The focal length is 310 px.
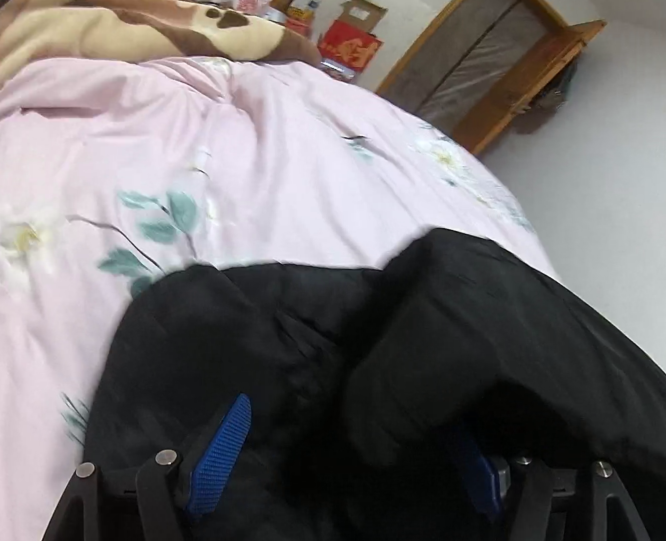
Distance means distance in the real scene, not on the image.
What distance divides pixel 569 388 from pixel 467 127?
265.5 cm

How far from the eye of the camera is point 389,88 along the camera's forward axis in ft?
7.69

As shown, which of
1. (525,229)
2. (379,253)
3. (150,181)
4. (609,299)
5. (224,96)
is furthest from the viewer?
(609,299)

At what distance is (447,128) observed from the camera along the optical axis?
257.6 cm

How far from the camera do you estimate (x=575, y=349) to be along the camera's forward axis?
63 millimetres

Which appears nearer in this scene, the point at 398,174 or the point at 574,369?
the point at 574,369

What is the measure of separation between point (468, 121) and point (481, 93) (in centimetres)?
43.4

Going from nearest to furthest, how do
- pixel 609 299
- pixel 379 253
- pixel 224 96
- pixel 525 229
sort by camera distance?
pixel 379 253, pixel 224 96, pixel 525 229, pixel 609 299

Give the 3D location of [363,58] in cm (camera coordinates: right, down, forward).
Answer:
(20.3, -159.8, 189.2)

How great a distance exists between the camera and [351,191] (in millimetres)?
368

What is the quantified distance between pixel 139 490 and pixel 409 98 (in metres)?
2.97

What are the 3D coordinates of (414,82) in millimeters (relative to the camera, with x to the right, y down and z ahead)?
(690, -1696, 2287)

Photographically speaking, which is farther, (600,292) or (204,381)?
(600,292)

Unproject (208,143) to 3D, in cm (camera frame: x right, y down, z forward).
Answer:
(-13.9, -14.6, 30.6)

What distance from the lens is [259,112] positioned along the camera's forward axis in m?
0.38

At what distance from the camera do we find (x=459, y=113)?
8.055ft

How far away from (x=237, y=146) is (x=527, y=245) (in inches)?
25.54

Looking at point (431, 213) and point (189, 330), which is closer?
point (189, 330)

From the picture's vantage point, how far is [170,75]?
403mm

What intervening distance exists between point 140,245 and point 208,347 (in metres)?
0.12

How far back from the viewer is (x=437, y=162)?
29.49 inches

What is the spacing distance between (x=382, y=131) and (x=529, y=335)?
66.7 cm

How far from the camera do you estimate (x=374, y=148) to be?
1.713ft
